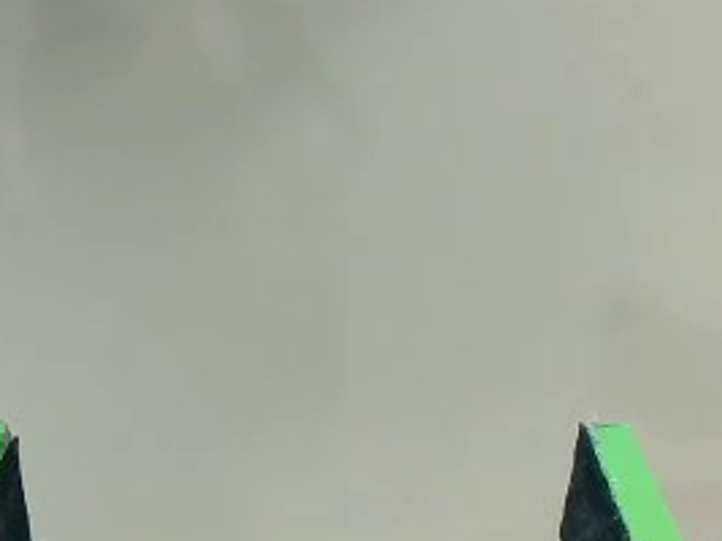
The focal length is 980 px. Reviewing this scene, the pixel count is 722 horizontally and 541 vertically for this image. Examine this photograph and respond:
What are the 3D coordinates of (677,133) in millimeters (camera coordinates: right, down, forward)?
(150, -62, 445)

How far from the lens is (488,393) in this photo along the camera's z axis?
43.9cm

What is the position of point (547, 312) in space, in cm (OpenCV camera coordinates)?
(8.5, 2.0, 44.0)

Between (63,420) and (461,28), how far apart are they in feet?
0.857

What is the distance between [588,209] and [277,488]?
0.190 m

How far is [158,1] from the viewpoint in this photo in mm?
451

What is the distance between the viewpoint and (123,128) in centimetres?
44.8

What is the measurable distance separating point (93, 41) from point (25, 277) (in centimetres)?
11.8

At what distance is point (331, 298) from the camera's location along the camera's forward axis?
442mm

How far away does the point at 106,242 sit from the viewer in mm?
445

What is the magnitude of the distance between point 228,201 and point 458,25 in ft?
0.444

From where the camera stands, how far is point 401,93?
447mm

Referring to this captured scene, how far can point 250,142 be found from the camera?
447 mm

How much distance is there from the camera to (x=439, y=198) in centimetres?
44.4

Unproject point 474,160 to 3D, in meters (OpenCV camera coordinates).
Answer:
(0.052, -0.049, 0.445)

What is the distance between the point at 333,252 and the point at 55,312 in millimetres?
133

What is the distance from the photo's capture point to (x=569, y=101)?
1.463 ft

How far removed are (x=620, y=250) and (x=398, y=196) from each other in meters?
0.105
